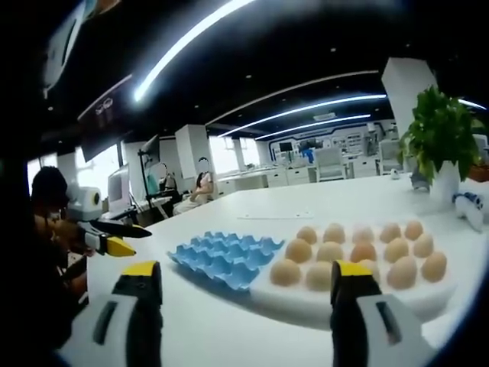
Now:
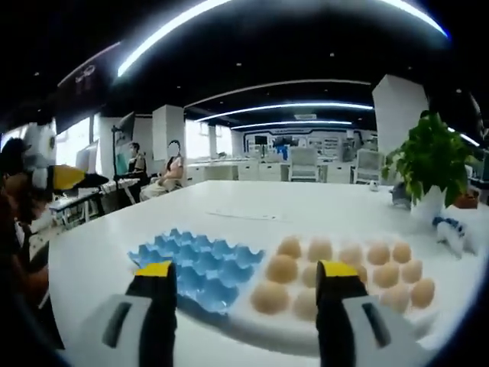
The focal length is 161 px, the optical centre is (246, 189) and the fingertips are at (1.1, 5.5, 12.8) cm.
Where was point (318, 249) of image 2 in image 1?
[331, 233]
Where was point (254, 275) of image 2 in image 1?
[273, 258]
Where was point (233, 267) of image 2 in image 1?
[258, 255]
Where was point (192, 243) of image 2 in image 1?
[224, 240]
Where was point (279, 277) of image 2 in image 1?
[295, 257]
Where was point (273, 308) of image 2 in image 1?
[288, 281]
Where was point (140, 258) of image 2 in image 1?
[178, 255]
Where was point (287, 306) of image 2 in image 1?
[301, 279]
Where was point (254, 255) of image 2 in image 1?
[277, 245]
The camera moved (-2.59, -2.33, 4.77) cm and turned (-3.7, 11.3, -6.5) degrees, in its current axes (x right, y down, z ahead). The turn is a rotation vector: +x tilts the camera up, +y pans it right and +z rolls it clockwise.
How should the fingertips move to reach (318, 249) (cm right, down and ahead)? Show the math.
Same point in image 1: (331, 233)
Lens distortion: large, but it has little effect on this depth
Corrected for the turn = (331, 233) rotated by (3.7, -11.3, 6.5) degrees = (289, 226)
Shift in x = 289 − 318 = -29 px
Pixels from centre = 289 − 246 = 43 px
Depth = (focal length × move right − pixels from centre × move ahead) / shift = (161 × (-2.59) − 43 × 4.77) / (-29) = (-416.99 − 205.11) / (-29) = -622.1 / (-29) = 21.5 cm
Right of the camera ≈ 10.9 cm
Down from the camera ≈ 9.1 cm
From the fingertips = (right, down, depth) − fingertips = (10.9, 9.1, 21.5) − (1.1, 5.5, 12.8) = (9.8, 3.6, 8.7) cm
Between the fingers? no
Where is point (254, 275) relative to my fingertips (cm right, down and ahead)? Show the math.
Same point in image 1: (273, 258)
Lens distortion: too large to triangulate
Depth by eye ≈ 20.0 cm
Right of the camera ≈ 1.0 cm
Down from the camera ≈ 11.9 cm
From the fingertips = (right, down, depth) − fingertips = (1.0, 11.9, 20.0) − (1.1, 5.5, 12.8) = (-0.1, 6.4, 7.2) cm
Between the fingers? no
